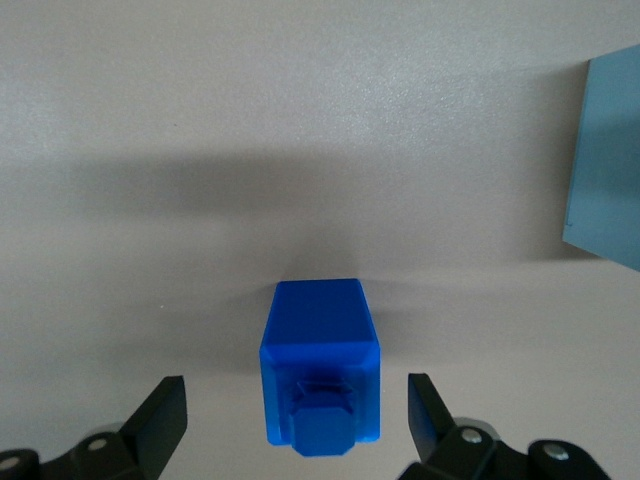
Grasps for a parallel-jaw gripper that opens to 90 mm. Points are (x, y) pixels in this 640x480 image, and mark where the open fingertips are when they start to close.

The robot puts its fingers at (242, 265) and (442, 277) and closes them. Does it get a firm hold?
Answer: No

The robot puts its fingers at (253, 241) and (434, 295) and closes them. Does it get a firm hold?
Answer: No

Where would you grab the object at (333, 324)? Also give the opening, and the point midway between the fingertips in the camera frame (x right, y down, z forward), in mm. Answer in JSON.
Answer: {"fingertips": [[240, 374], [401, 371]], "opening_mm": 67, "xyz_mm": [-1, 55, 161]}

